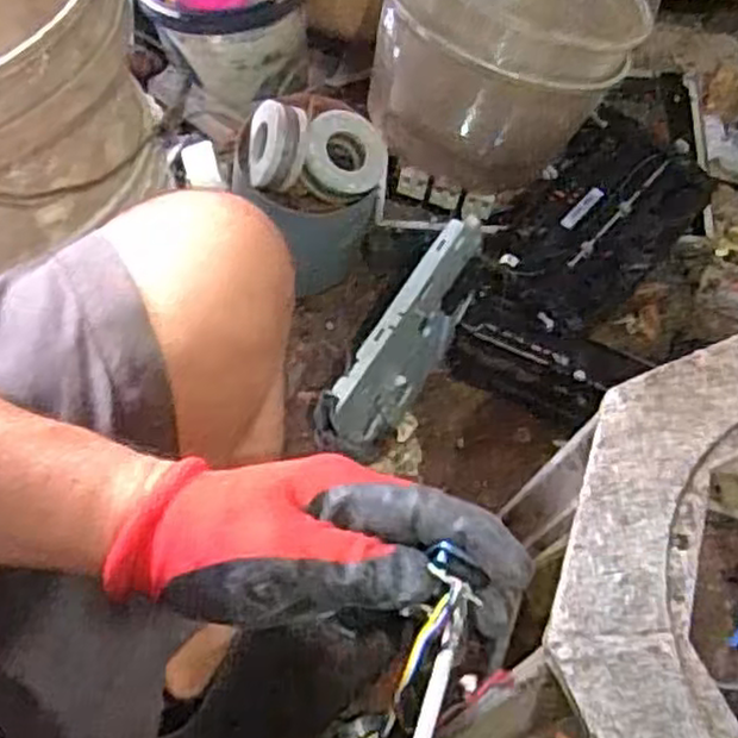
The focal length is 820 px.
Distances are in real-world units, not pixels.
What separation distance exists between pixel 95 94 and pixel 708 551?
0.704 m

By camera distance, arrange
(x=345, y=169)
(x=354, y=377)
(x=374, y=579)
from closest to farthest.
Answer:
(x=374, y=579) < (x=354, y=377) < (x=345, y=169)

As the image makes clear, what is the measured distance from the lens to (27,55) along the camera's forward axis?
1.567ft

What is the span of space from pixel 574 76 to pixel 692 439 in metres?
0.462

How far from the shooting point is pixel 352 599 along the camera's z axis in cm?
35.0

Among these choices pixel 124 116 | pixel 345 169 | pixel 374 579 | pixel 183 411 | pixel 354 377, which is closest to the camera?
pixel 374 579

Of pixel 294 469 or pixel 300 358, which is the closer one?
pixel 294 469

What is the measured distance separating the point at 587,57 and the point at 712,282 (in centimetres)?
36.2

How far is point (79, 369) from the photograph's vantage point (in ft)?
1.441

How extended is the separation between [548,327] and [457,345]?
0.345ft

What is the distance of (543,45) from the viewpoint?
0.785 meters

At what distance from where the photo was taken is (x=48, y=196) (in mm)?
561

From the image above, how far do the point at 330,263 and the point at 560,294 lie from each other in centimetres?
28.0

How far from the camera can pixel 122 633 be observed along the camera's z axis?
45.9 centimetres

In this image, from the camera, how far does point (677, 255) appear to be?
95.0 cm

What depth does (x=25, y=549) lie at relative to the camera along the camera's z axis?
37.3 cm

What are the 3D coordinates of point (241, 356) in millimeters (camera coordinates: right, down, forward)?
(-74, -10, 498)

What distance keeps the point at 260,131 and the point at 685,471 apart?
0.554 m

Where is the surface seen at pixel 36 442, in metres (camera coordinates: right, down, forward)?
(-0.139, 0.028, 0.368)

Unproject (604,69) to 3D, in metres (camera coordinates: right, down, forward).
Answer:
(0.249, -0.316, 0.815)

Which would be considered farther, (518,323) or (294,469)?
(518,323)

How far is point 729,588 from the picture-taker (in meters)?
0.830

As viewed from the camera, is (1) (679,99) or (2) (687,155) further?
(1) (679,99)
